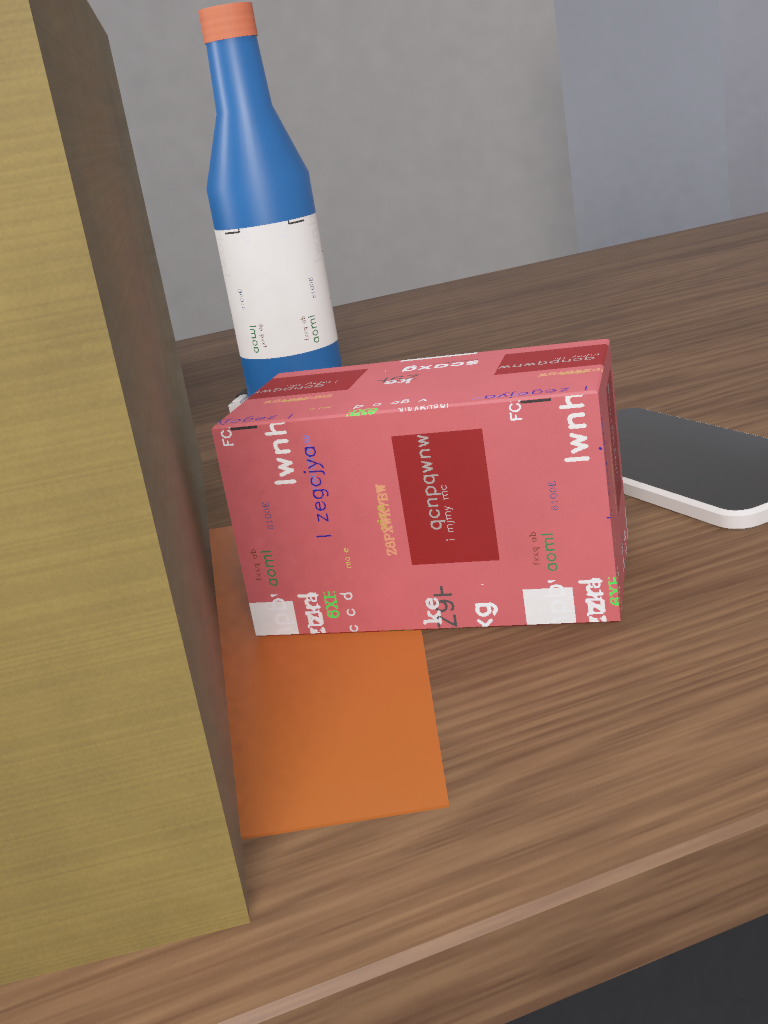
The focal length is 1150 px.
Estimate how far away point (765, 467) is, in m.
0.461
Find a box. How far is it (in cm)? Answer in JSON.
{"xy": [430, 493], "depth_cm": 36.8}
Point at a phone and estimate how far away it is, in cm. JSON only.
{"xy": [694, 468], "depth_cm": 47.3}
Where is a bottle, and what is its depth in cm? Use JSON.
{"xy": [263, 213], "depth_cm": 64.1}
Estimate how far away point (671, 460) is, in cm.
48.7
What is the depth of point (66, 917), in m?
0.252
